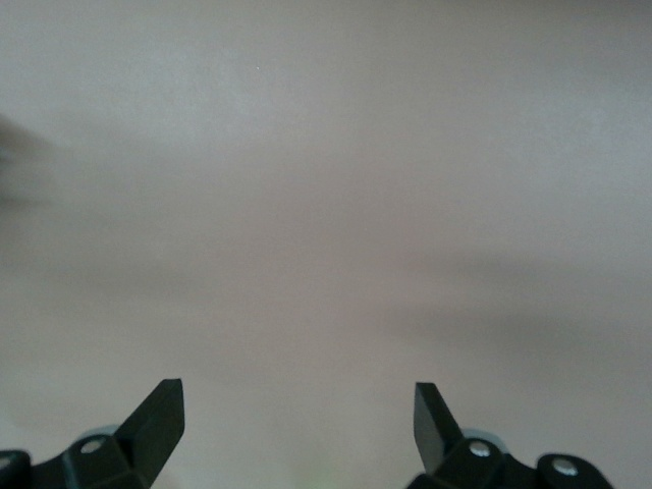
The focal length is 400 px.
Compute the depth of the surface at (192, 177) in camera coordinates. 556 mm
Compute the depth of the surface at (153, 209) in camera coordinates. 570 mm
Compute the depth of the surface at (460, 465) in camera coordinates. 99 mm
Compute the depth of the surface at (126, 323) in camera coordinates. 614 mm
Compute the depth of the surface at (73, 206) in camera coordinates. 577 mm
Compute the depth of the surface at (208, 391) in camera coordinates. 631 mm
